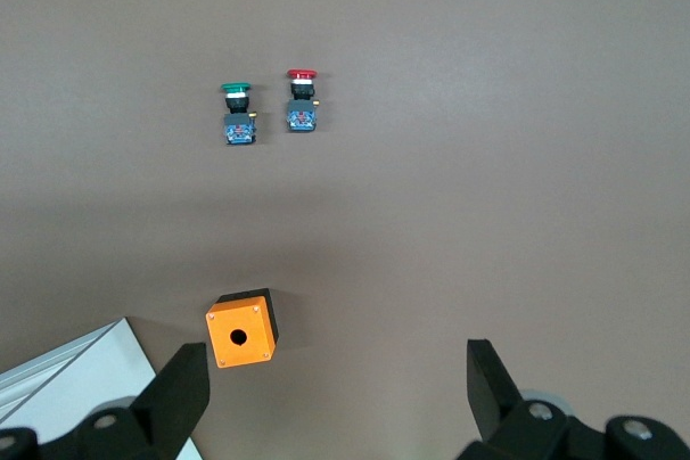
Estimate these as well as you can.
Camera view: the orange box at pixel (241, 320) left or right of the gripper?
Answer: left
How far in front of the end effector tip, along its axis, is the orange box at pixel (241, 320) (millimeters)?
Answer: 394 mm
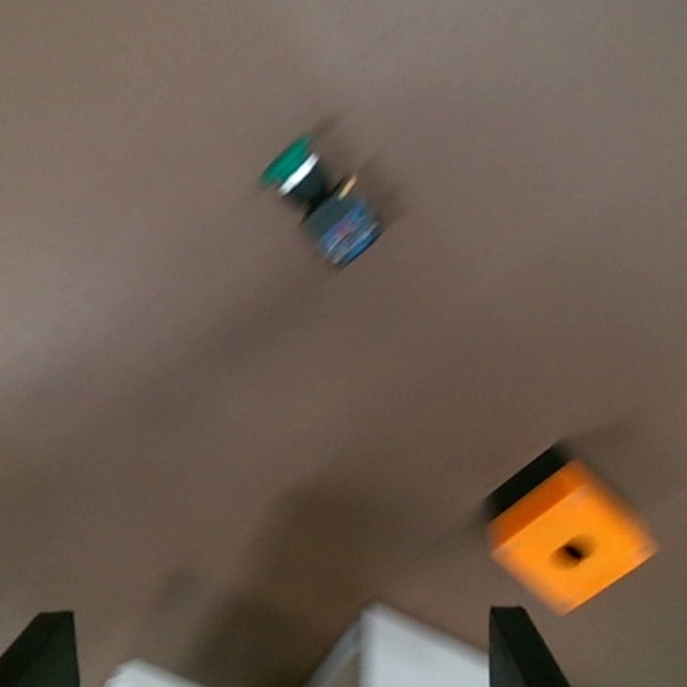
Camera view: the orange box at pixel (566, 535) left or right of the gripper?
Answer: right
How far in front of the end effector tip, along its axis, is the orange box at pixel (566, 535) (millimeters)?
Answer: 305 mm
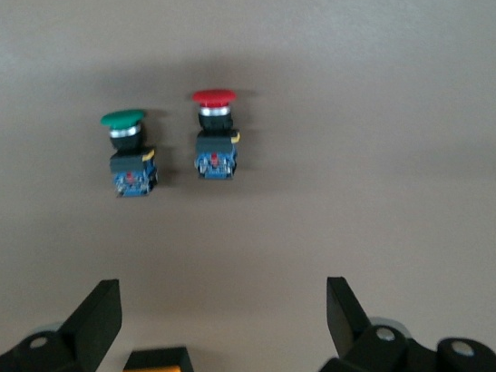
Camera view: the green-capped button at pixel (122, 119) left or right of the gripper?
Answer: left
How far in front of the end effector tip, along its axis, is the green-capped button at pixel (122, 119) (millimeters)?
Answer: 160 mm
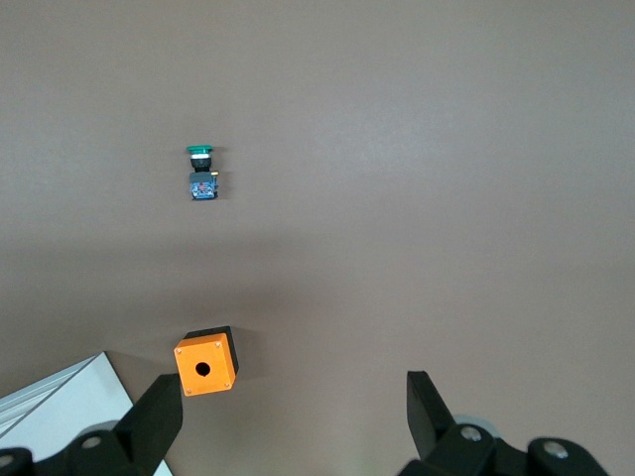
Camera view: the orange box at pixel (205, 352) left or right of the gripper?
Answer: left
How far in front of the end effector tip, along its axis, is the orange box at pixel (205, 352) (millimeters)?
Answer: 388 mm
